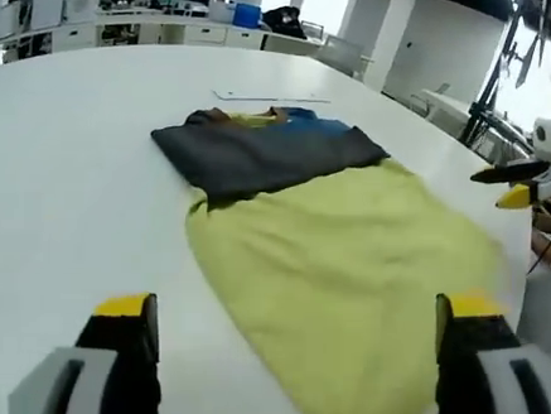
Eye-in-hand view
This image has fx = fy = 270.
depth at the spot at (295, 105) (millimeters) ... 519
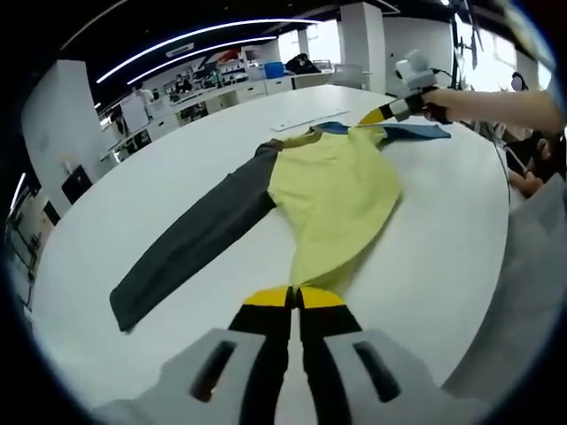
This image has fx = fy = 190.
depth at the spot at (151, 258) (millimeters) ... 214
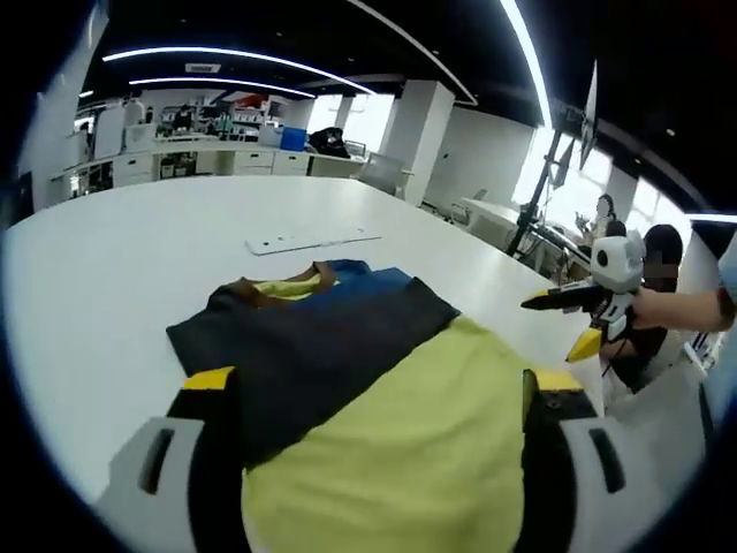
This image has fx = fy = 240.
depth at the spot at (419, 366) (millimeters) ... 234
